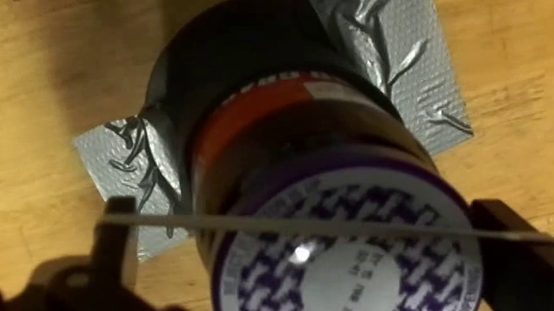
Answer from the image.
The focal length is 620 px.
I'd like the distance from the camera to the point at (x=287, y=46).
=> 22.7 centimeters
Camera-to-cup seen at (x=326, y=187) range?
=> 15.3 centimeters
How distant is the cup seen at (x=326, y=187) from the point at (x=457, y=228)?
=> 3.5 centimeters
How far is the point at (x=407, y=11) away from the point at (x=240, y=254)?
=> 15.6 centimeters
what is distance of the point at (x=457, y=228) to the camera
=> 16.2 centimeters
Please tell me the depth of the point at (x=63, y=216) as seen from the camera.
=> 28.1 centimeters
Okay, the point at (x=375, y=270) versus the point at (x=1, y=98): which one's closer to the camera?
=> The point at (x=375, y=270)
